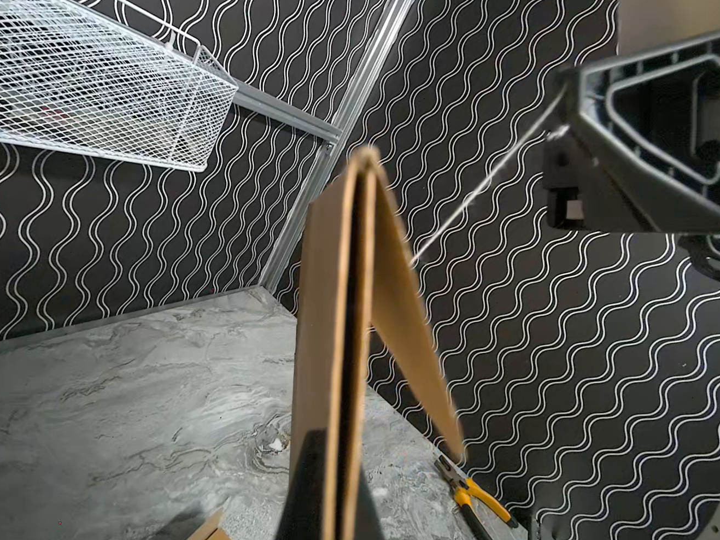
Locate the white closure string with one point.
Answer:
(467, 201)

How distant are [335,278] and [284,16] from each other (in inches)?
25.25

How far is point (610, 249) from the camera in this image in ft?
2.129

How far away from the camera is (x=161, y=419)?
1.606ft

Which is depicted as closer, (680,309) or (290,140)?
(680,309)

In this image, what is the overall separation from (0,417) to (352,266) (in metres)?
0.515

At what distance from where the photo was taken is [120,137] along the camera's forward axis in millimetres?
323

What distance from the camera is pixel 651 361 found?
642mm

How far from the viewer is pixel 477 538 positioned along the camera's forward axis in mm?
634

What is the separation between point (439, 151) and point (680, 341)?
499mm

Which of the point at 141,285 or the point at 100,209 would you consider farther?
the point at 141,285

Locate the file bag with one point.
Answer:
(328, 335)

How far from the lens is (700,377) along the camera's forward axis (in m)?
0.617

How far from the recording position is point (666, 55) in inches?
4.87

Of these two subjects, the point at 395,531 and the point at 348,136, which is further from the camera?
the point at 348,136

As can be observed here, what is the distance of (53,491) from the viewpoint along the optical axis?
1.186 ft

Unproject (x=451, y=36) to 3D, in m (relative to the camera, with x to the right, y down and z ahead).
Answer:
(0.184, -0.449, 0.740)

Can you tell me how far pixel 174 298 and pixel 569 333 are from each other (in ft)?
2.468

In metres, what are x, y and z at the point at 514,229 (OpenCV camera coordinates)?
(0.289, -0.074, 0.716)
